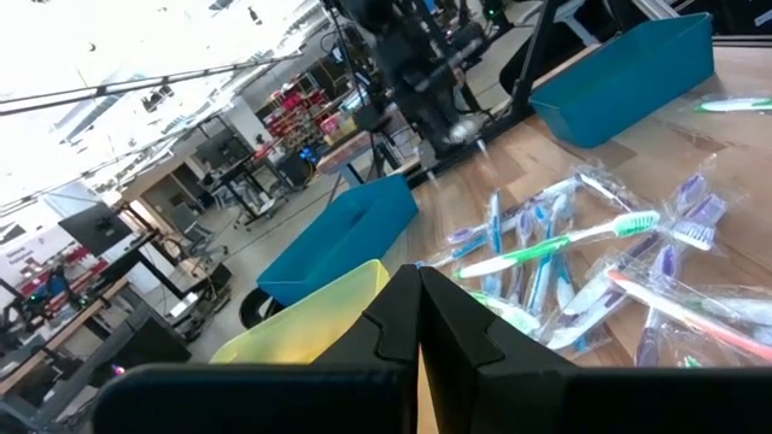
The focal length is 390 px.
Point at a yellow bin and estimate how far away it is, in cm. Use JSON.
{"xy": [293, 336], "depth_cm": 50.0}
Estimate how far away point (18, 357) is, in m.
2.90
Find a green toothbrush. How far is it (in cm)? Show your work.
Location: (631, 223)
Edge pixels: (460, 269), (660, 216)
Apparent span = sqrt((660 - 460)^2 + (269 - 216)^2) = 207 px
True span: about 18.0 cm
Depth = focal length * true span / apparent span = 390 * 18.0 / 207 = 33.9 cm
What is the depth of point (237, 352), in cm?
51.0
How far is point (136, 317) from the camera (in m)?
3.41
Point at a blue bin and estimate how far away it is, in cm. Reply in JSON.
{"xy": [653, 64], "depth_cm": 46.1}
